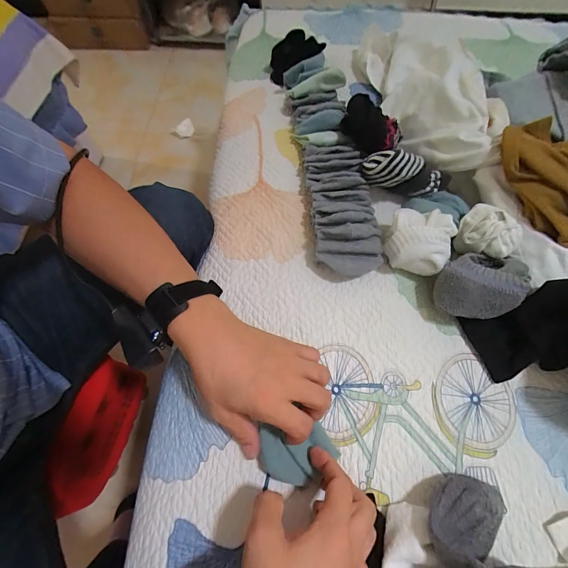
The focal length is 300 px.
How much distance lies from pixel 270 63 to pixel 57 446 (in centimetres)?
76.9

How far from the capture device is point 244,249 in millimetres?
446

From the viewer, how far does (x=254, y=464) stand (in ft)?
1.10

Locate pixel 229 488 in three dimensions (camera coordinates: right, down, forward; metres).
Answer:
(-0.059, 0.220, 0.326)

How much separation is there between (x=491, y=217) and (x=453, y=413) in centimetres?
24.8

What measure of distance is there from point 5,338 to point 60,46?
2.726 feet

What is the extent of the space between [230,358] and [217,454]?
127mm

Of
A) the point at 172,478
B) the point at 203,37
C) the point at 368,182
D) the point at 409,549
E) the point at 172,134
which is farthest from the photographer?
the point at 203,37

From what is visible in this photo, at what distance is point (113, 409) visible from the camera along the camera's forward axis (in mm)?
591

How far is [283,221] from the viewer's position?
1.516 feet

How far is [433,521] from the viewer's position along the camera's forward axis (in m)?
0.29

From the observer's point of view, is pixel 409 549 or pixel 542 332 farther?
pixel 542 332

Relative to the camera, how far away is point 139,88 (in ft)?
4.57

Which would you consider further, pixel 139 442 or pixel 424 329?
pixel 139 442

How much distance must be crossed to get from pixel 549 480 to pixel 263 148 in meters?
0.59

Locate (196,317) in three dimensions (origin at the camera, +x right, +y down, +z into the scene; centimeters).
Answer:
(-8.7, 3.3, 30.4)

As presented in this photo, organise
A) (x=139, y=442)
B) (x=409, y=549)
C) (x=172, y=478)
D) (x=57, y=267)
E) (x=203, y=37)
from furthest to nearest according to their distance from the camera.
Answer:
(x=203, y=37), (x=139, y=442), (x=57, y=267), (x=172, y=478), (x=409, y=549)

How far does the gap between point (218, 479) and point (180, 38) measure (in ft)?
6.14

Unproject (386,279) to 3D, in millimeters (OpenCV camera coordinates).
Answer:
(143, -7, 426)

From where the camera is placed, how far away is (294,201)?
480 millimetres

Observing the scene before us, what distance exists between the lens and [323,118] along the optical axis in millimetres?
502

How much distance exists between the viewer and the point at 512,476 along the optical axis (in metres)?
0.33

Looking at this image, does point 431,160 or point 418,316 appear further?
point 431,160
